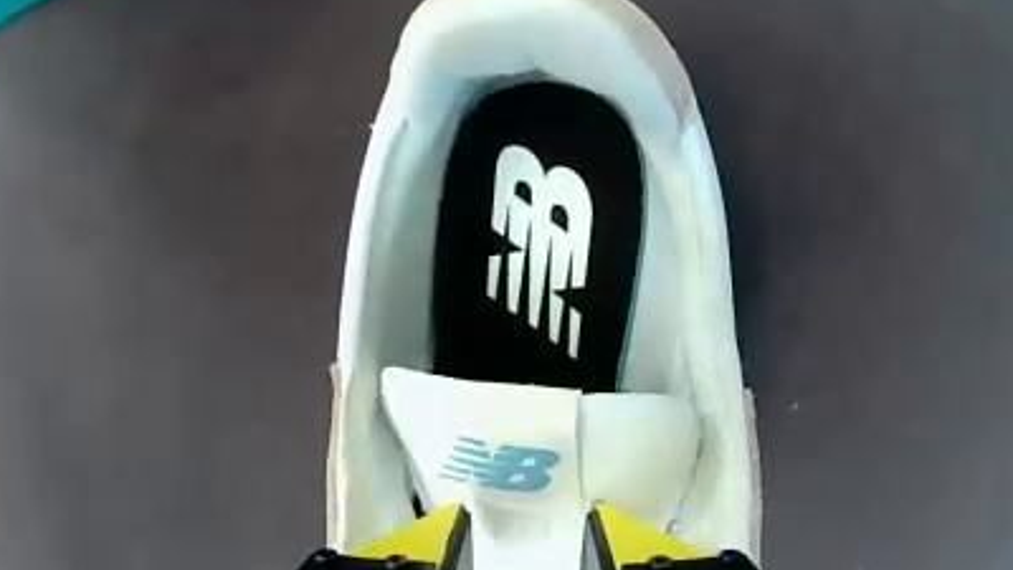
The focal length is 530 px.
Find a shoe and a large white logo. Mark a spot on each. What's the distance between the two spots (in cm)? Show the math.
Shoe: pixel (535, 371), depth ≈ 15.5 cm
Large white logo: pixel (540, 206), depth ≈ 14.7 cm
Offset in the image plane ≈ 4.7 cm
Depth offset = 15.5 - 14.7 = 0.8 cm
Distance = √(offset in the image plane² + depth offset²) = √(4.7² + 0.8²) = 4.8 cm
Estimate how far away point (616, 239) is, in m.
0.145
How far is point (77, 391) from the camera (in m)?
0.226
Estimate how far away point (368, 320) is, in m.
0.118
